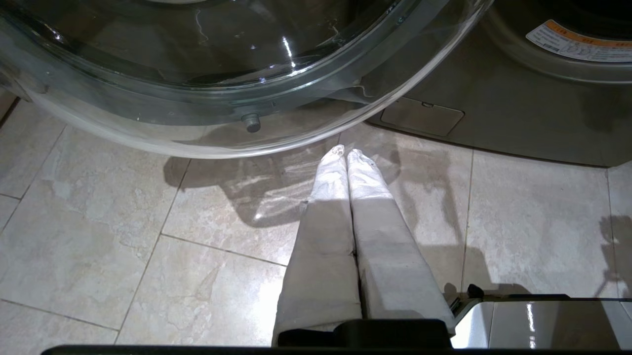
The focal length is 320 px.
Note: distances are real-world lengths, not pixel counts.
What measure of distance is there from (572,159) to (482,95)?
34.7cm

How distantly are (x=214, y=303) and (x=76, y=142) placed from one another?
538 mm

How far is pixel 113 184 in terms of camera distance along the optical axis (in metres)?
0.764

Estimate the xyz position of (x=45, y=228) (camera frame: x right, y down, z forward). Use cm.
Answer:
(-61.0, 10.5, 73.1)

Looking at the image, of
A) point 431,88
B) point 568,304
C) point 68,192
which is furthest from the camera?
point 68,192

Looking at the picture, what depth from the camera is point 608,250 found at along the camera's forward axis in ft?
2.356

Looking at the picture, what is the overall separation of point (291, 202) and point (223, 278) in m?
0.221

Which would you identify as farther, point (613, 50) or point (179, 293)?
point (179, 293)

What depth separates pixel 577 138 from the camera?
26.91 inches

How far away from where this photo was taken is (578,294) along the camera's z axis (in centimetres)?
68.4

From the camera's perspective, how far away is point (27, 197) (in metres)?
0.755

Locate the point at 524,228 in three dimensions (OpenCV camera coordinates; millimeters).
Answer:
(484, 108, 734)

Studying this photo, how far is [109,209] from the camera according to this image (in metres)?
0.743

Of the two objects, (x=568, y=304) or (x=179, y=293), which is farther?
(x=179, y=293)

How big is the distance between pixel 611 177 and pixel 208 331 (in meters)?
1.006

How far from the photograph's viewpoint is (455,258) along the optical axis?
0.709 meters

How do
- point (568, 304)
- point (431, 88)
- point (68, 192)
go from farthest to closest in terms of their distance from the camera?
point (68, 192) > point (431, 88) > point (568, 304)

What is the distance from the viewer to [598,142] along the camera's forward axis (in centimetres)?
68.5

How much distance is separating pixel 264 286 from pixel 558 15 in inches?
27.44

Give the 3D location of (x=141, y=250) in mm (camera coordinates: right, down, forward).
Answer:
(-380, 152, 711)

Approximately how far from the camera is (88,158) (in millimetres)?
788

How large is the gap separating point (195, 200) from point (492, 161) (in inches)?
28.43

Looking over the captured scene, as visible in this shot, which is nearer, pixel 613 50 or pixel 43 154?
pixel 613 50
